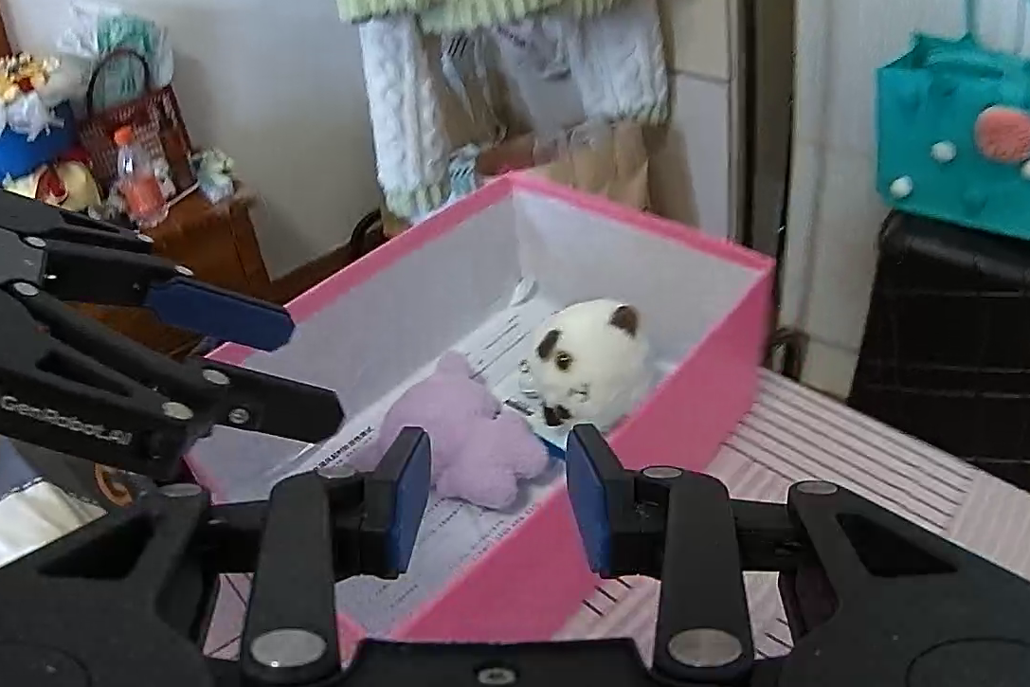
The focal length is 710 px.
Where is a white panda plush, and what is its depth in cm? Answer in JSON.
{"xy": [593, 364], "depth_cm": 35.9}
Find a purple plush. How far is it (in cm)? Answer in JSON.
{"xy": [465, 435], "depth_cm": 37.6}
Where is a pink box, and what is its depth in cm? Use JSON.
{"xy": [702, 388], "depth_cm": 33.1}
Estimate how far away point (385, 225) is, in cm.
164.9
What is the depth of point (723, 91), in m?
1.19
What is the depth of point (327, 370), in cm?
40.9
